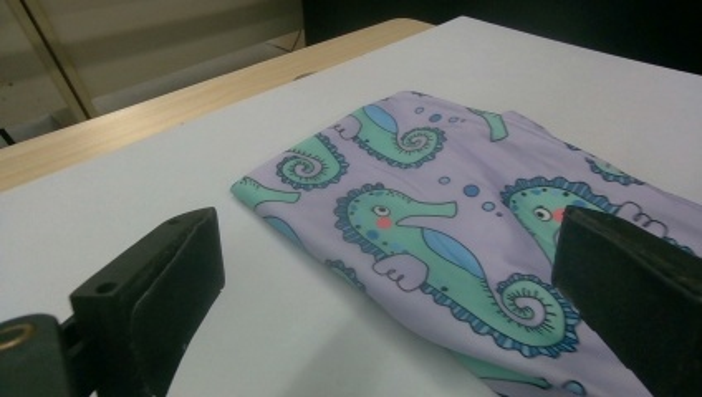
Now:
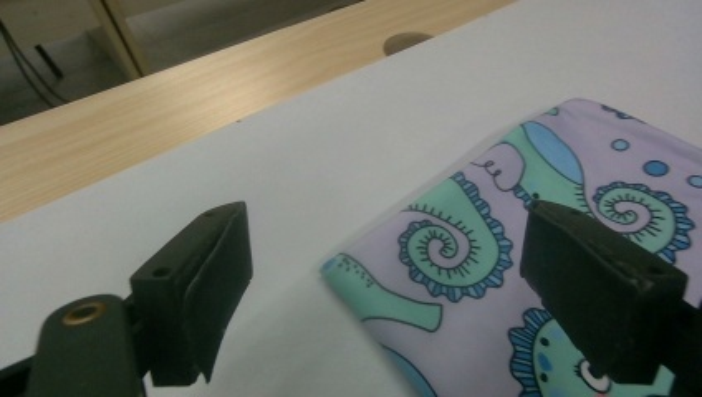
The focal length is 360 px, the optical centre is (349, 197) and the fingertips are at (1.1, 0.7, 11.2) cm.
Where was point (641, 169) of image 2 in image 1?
[428, 120]
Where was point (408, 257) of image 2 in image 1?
[281, 173]
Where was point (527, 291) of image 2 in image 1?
[352, 183]
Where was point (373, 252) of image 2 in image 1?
[261, 173]
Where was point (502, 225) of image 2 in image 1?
[344, 156]
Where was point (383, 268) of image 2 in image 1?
[266, 179]
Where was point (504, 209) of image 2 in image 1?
[346, 148]
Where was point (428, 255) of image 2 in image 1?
[294, 171]
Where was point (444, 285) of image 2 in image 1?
[302, 184]
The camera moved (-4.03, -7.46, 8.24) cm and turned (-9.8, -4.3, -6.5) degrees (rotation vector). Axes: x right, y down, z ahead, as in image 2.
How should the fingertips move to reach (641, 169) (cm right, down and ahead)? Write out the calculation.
Same point in image 1: (428, 120)
Lens distortion: small
With the camera's turn undone = (428, 120) rotated by (9.8, 4.3, 6.5) degrees = (474, 62)
Shift in x = 474 − 641 = -167 px
Pixels from centre = 474 − 349 = 125 px
Depth = (focal length × move right − pixels from centre × move ahead) / shift = (360 × (-4.03) − 125 × 8.24) / (-167) = (-1450.8 − 1030) / (-167) = -2480.8 / (-167) = 14.9 cm
Right of the camera = (x − centre x) × depth / focal length = (641 − 349) × 14.9 / 360 = 12.1 cm
Down from the camera = (y − centre y) × depth / focal length = (169 − 197) × 14.9 / 360 = -1.2 cm
Offset = (right, down, depth) − fingertips = (12.1, -1.2, 14.9) − (1.1, 0.7, 11.2) = (11.0, -1.9, 3.7) cm
Between the fingers? no
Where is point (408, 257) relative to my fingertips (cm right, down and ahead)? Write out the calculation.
Same point in image 1: (281, 173)
Lens distortion: small
With the camera's turn undone = (281, 173) rotated by (9.8, 4.3, 6.5) degrees = (314, 104)
Shift in y = 104 − 257 = -153 px
Pixels from centre = 104 − 197 = -93 px
Depth = (focal length × move down − pixels from centre × move ahead) / shift = (360 × (-7.46) − (-93) × 8.24) / (-153) = (-2685.6 − (-766.32)) / (-153) = -1919.28 / (-153) = 12.5 cm
Right of the camera = (x − centre x) × depth / focal length = (408 − 349) × 12.5 / 360 = 2.0 cm
Down from the camera = (y − centre y) × depth / focal length = (257 − 197) × 12.5 / 360 = 2.1 cm
Offset = (right, down, depth) − fingertips = (2.0, 2.1, 12.5) − (1.1, 0.7, 11.2) = (0.9, 1.4, 1.3) cm
Between the fingers? maybe
